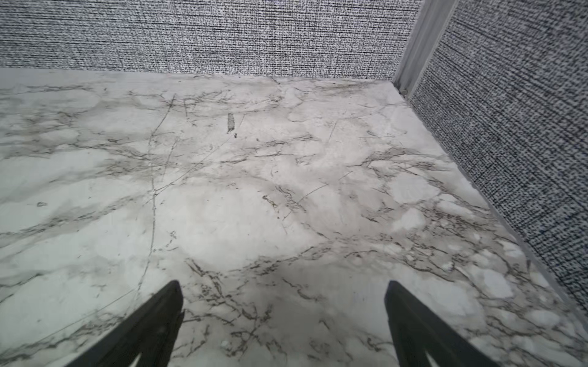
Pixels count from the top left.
the point at (x=346, y=68) distance from lens - 42.4 centimetres
more remote of the point at (x=381, y=265) and the point at (x=411, y=143) - the point at (x=411, y=143)
foreground pick, the point at (x=507, y=310) vs the point at (x=302, y=113) - the point at (x=507, y=310)
camera depth of the point at (x=423, y=264) - 17.4 centimetres
the point at (x=507, y=310) → the point at (x=381, y=265) length - 9.3 centimetres
distance camera to the point at (x=153, y=226) - 18.5 centimetres
